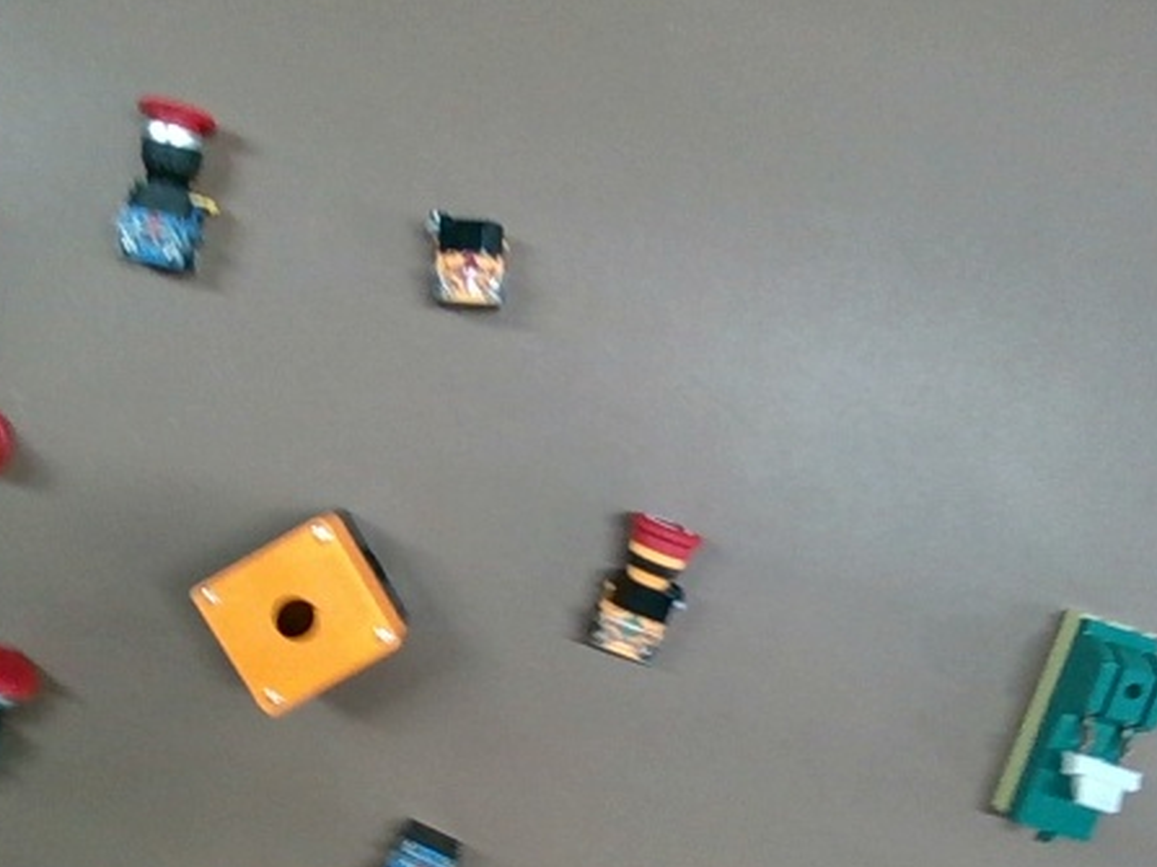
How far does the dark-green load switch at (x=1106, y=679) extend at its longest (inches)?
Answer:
Best guess, 4.8in.
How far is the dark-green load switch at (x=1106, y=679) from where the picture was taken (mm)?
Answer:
The depth is 517mm.
